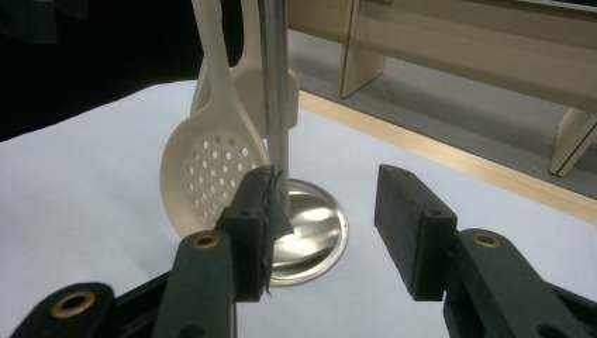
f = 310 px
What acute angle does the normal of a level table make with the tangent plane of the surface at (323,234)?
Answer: about 88 deg
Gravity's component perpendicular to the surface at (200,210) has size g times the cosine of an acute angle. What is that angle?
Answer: about 69 deg
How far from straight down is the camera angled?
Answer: about 49 deg
